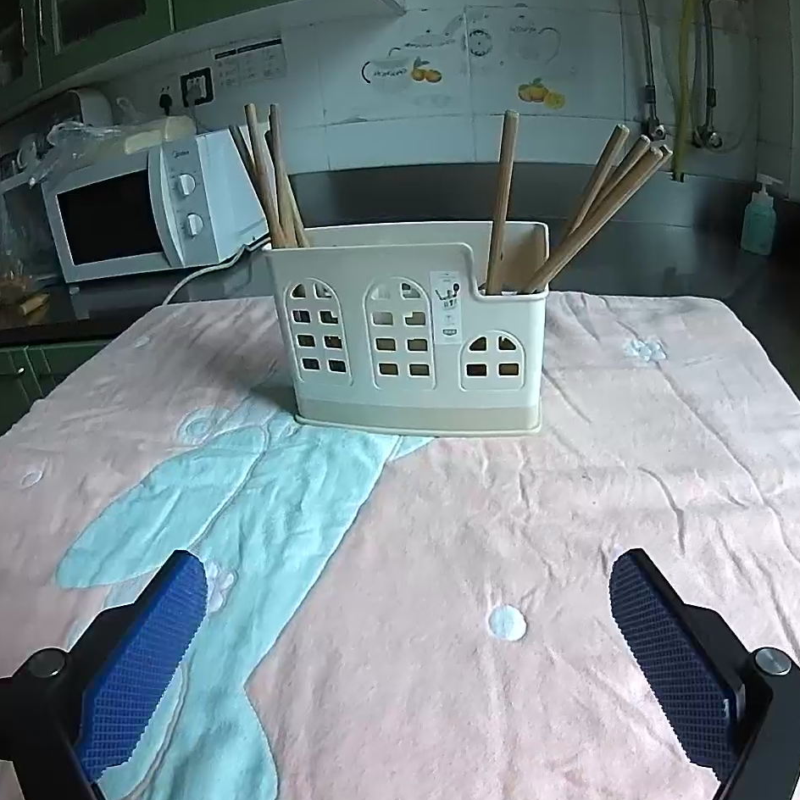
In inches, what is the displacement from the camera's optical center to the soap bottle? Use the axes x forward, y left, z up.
(32.3, -27.6, 13.9)
